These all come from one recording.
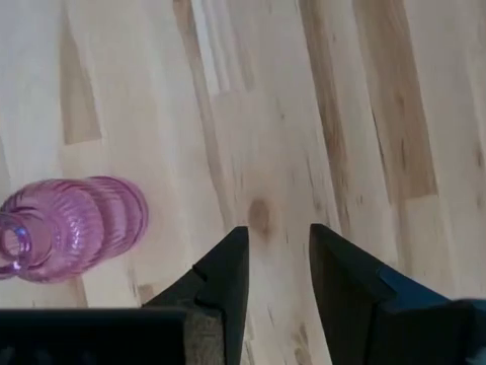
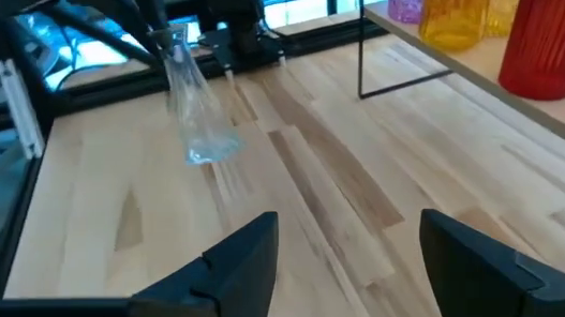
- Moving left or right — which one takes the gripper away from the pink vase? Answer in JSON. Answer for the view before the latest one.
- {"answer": "right"}
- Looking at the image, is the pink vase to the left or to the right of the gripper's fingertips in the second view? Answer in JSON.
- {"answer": "right"}
